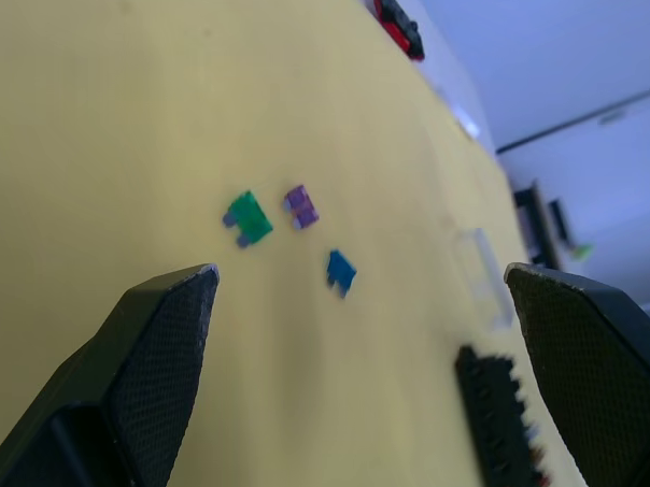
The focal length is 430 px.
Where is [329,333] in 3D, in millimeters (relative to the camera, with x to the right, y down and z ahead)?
(2, 42, 197)

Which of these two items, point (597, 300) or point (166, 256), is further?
point (166, 256)

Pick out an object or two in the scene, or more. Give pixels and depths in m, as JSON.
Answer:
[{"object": "teal fuse", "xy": [339, 270], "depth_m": 0.219}, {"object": "green fuse", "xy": [245, 219], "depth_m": 0.174}, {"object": "purple fuse", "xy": [301, 205], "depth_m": 0.208}]

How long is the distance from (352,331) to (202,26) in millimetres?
164

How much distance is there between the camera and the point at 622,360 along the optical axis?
0.063 meters

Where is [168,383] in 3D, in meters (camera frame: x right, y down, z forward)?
(-0.027, 0.024, 0.071)

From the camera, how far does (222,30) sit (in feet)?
0.688

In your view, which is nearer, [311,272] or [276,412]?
[276,412]

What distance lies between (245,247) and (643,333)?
13.5 cm

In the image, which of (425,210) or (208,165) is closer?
(208,165)

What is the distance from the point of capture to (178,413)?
75 mm

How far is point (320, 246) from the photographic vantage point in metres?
0.215

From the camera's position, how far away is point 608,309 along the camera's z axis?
6.9 centimetres

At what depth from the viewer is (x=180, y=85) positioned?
17.3 cm

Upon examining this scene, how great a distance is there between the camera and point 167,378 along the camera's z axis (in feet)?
0.233

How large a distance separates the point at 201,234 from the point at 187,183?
0.82 inches

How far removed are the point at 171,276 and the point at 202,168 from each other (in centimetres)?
9.1

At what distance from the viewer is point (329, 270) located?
214mm
